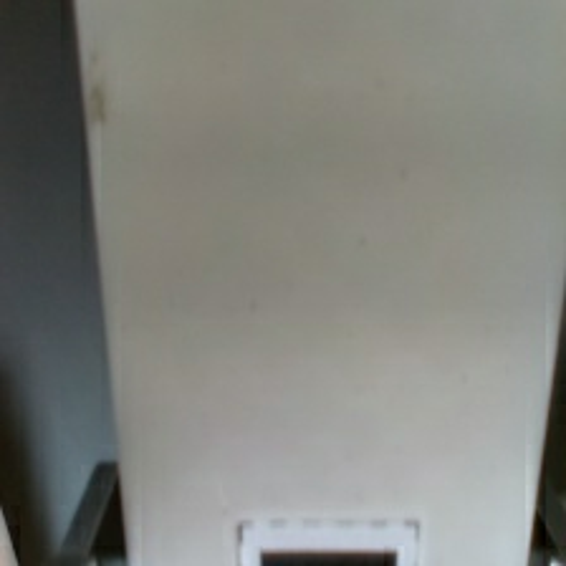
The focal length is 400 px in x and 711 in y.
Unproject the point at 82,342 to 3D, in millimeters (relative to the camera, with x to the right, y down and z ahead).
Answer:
(-85, 15, 166)

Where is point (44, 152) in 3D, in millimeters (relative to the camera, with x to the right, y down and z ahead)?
(-91, -26, 150)

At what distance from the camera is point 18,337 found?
0.538ft

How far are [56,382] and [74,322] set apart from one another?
0.061 feet

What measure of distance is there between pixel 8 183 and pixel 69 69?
36 mm

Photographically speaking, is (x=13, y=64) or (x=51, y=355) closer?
(x=13, y=64)

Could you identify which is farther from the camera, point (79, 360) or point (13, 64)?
point (79, 360)

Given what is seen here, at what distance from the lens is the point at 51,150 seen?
0.15 m

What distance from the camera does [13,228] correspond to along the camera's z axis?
15.5 centimetres

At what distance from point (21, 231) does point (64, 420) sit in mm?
49

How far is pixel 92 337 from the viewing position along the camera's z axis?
0.17 metres

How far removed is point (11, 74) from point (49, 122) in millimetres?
15

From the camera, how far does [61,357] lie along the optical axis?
167mm

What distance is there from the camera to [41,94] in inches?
5.73

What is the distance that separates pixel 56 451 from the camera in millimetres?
175

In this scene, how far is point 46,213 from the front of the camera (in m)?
0.15

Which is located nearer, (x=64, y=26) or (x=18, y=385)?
(x=64, y=26)
